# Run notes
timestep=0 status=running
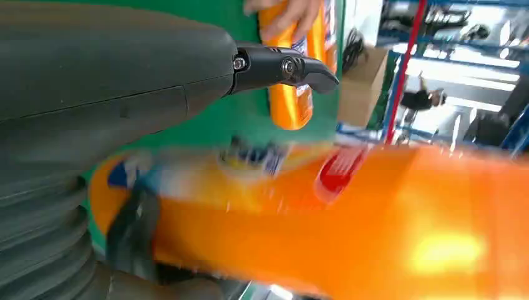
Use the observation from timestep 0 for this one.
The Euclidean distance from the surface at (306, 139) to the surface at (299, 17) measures 42.1 cm.
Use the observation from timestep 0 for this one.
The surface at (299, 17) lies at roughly 36.8 cm from the camera.
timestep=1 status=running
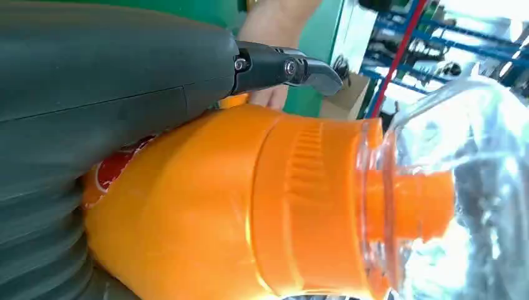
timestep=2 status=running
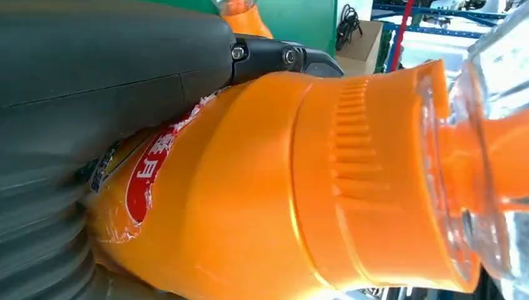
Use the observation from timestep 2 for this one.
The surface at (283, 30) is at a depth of 50.6 cm.
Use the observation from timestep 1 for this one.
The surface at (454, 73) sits 267.2 cm from the camera.
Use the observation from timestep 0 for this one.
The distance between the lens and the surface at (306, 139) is 75.5 cm.
